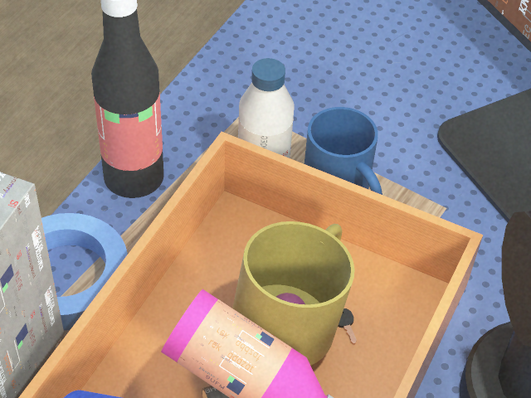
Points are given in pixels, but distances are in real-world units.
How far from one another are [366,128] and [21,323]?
1.247 feet

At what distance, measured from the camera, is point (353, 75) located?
3.719 ft

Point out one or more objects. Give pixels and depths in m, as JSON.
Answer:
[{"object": "bottle", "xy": [127, 104], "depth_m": 0.908}, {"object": "key", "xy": [348, 323], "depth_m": 0.911}]

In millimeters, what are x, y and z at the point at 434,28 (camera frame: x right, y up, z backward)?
(197, 199, -1191)

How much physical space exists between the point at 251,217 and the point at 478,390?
0.28 metres

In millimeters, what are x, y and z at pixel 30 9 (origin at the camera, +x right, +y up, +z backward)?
(-586, 473, -2550)

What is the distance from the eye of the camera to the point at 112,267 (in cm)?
91.8

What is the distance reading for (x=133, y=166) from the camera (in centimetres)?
97.0

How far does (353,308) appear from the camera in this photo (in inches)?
36.42

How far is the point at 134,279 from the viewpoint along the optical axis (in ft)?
2.88

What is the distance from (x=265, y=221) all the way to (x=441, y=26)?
36.8 centimetres

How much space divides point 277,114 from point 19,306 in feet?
0.98

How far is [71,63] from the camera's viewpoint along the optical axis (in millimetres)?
2428

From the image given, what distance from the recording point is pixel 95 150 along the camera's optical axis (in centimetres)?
224.8

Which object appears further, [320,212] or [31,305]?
[320,212]

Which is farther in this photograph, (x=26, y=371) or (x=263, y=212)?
(x=263, y=212)

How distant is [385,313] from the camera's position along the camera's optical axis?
923 mm

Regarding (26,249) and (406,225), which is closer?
(26,249)
